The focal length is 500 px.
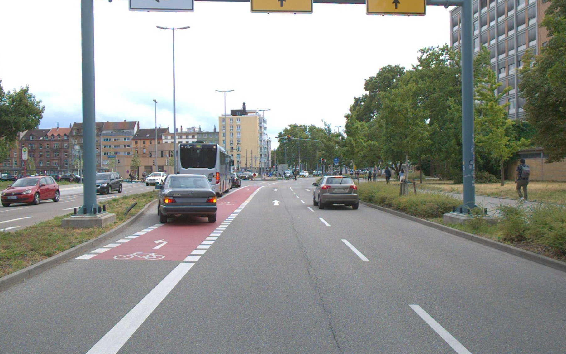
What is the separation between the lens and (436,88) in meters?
42.6

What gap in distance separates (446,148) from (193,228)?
32.8 meters

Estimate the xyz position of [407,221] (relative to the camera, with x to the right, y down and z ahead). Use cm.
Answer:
(403, 137, 1622)

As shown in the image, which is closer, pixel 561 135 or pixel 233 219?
pixel 233 219

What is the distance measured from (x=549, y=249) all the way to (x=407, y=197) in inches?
358

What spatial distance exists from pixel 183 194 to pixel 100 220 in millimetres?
2336

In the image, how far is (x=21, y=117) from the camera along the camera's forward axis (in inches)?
1978

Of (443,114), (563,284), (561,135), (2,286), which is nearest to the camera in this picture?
(2,286)

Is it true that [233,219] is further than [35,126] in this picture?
No

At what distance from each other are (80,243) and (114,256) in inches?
57.4

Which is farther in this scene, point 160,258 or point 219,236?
point 219,236

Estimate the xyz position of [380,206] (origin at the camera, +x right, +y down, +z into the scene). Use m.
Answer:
(4.33, 1.23, 22.29)

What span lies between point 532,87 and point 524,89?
777 mm

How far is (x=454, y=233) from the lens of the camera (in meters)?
12.9

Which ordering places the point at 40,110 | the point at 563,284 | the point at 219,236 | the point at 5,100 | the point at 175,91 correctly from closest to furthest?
the point at 563,284
the point at 219,236
the point at 175,91
the point at 5,100
the point at 40,110

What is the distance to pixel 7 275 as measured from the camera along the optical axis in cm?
692

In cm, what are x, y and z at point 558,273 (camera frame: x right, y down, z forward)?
(428, 143, 785)

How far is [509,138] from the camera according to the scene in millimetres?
43485

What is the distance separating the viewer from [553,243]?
898cm

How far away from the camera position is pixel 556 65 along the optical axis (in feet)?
26.5

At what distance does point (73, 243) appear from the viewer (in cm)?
993

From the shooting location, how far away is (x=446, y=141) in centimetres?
4214

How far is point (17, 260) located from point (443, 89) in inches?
1624
